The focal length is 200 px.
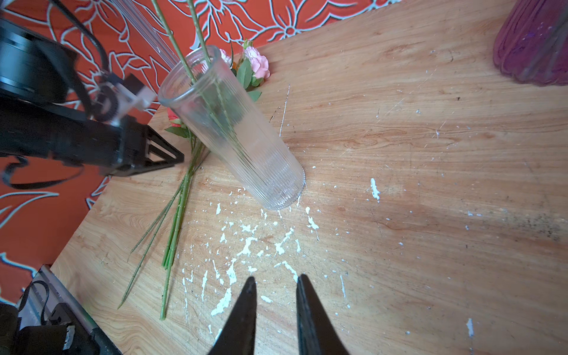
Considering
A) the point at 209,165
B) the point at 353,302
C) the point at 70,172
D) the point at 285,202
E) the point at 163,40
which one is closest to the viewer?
the point at 353,302

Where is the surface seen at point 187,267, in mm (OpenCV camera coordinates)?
(-147, 147, 324)

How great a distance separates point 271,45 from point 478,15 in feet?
1.433

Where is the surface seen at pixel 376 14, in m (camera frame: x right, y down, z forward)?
(0.216, -0.318, 0.430)

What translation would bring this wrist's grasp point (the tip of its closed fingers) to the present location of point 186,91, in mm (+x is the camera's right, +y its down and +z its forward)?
(-69, -108, 59)

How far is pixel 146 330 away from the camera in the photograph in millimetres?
298

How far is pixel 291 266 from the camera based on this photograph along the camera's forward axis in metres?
0.254

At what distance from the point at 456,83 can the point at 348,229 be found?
24.6 cm

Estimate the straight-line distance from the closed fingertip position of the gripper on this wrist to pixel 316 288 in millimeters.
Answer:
162

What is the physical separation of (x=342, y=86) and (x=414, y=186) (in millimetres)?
215

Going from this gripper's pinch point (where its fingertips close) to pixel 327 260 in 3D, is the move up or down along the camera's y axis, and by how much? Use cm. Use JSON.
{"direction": "down", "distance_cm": 5.0}

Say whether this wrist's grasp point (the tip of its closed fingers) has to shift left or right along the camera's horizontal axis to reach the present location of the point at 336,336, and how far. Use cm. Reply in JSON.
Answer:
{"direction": "right", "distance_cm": 1.9}

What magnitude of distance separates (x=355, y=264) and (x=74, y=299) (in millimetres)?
563

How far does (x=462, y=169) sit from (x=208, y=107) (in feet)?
0.912

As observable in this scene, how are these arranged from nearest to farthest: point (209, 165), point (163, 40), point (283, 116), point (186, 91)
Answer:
point (186, 91) → point (283, 116) → point (209, 165) → point (163, 40)

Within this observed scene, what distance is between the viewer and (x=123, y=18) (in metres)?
0.663

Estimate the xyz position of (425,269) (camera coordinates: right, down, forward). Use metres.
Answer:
(0.147, 0.091, 0.196)

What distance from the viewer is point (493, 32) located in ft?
0.949

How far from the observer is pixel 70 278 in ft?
1.465

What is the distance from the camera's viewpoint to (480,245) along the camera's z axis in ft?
0.617

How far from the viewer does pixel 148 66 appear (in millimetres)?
738

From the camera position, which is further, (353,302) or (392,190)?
(392,190)

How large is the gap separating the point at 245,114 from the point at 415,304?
235 millimetres

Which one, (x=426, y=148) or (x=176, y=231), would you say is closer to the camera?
(x=426, y=148)

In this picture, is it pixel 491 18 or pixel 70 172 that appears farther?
pixel 70 172

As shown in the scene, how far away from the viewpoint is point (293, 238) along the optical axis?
0.270 m

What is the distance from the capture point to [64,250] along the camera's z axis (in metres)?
0.521
